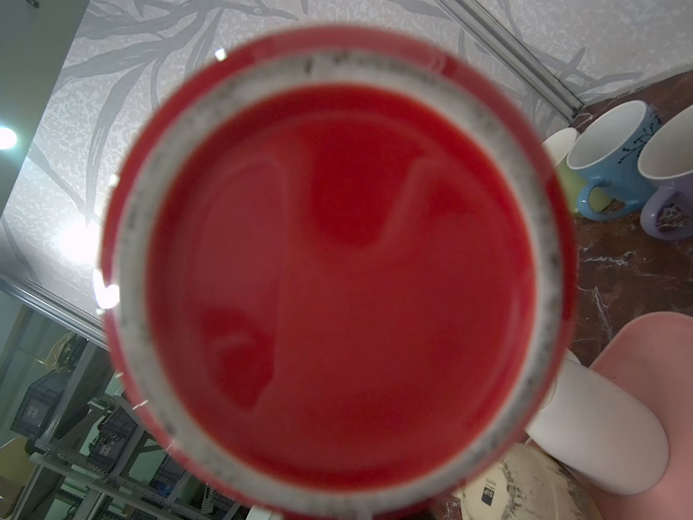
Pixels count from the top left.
> Need depth of the spot at pixel 596,17 from the camera. I need it in metres. Just the number.
0.464
> Looking at this photo, is the spot at pixel 513,494 or the spot at pixel 70,245 farther from where the picture was taken?
spot at pixel 70,245
> Please give distance of the spot at pixel 93,54 from the spot at pixel 124,125. I need it in metres. Just the number.
0.131
> Is it the case that the spot at pixel 532,26 is closer to the camera than the spot at pixel 124,125?
yes
